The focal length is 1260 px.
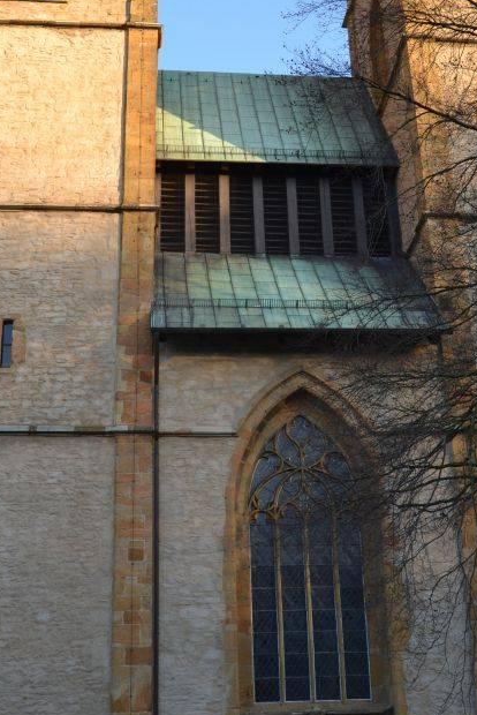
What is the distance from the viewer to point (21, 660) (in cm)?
1543

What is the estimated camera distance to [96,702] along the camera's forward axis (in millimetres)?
15338

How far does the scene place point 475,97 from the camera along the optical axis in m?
18.0

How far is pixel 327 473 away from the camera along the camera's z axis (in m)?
17.0

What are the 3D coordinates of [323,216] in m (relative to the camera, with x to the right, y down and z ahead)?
(1.32, -2.20, 19.54)

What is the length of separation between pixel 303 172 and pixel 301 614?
22.9 feet

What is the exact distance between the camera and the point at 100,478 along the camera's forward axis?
16316mm

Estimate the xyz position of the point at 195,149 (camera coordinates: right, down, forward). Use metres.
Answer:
(-0.68, -3.25, 19.51)

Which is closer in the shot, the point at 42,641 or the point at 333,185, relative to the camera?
the point at 42,641

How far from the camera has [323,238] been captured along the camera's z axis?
63.6ft

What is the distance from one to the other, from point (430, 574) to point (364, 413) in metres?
2.37

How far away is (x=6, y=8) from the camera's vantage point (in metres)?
19.4

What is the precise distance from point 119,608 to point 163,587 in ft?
1.99

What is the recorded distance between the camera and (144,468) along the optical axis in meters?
16.3

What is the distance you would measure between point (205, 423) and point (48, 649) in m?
3.44

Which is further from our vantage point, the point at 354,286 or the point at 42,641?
the point at 354,286

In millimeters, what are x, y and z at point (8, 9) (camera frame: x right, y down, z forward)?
(-3604, -5429, 19395)

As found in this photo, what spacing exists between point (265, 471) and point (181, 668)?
2868 mm

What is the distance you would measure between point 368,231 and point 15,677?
8.42 metres

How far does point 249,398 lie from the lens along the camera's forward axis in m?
17.0
